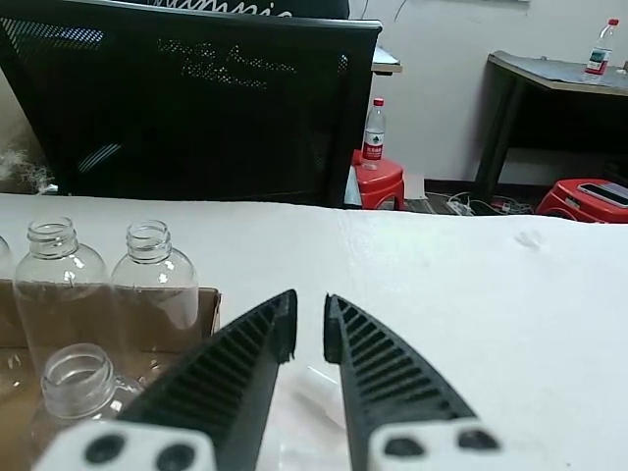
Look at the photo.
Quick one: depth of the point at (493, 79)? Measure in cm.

Roughly 215.4 cm.

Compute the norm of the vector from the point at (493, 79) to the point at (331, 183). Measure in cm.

Roughly 177.4 cm.

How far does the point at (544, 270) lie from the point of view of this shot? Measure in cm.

Roughly 43.5 cm.

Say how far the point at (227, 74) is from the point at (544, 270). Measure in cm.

Roughly 43.4 cm.

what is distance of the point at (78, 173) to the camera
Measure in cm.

Roughly 65.2 cm.

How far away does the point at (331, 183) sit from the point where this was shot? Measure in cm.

Roughly 72.9 cm.

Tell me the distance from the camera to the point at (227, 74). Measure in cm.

Roughly 56.4 cm.

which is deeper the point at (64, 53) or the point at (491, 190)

The point at (491, 190).

